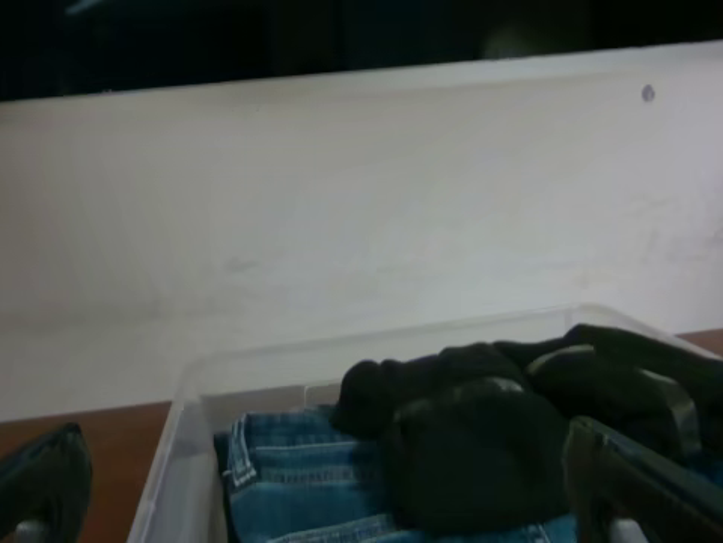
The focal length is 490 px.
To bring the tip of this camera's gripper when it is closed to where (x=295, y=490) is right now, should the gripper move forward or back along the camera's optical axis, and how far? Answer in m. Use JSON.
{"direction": "forward", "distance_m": 0.185}

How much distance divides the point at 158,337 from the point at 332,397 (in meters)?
0.287

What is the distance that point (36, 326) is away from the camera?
57.7 cm

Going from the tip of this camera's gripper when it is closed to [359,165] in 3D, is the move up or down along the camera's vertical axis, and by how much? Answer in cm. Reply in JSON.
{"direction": "up", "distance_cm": 16.2}

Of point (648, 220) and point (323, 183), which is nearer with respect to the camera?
point (323, 183)

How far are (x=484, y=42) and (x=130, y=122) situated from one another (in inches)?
17.09

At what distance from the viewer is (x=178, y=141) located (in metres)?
0.553

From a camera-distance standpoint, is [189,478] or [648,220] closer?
[189,478]

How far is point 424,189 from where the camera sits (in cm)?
61.2

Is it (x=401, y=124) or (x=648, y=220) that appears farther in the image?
(x=648, y=220)

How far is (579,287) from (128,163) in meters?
0.597

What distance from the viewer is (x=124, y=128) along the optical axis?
1.774 ft

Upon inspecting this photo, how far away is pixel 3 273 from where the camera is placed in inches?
21.92

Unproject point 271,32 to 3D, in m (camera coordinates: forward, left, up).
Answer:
(0.568, 0.106, 0.281)

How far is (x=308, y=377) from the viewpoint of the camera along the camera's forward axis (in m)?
0.432

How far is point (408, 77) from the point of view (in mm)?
581

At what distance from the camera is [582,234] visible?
2.172 feet

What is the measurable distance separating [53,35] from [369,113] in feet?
1.226

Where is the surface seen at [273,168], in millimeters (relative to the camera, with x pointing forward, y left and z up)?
(577, 106, 123)

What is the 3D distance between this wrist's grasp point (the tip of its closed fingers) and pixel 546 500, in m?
0.215

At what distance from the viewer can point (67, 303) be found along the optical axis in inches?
22.69

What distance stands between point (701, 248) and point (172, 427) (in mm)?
714

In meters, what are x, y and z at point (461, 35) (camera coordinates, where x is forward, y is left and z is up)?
(0.604, -0.121, 0.288)

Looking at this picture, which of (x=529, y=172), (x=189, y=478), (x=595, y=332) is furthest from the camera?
(x=529, y=172)

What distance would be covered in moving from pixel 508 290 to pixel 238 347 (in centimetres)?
36.3

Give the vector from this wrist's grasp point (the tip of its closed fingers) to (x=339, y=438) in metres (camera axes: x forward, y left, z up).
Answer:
(0.246, 0.008, -0.082)

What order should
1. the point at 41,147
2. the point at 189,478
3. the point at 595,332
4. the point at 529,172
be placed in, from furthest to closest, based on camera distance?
the point at 529,172, the point at 41,147, the point at 595,332, the point at 189,478
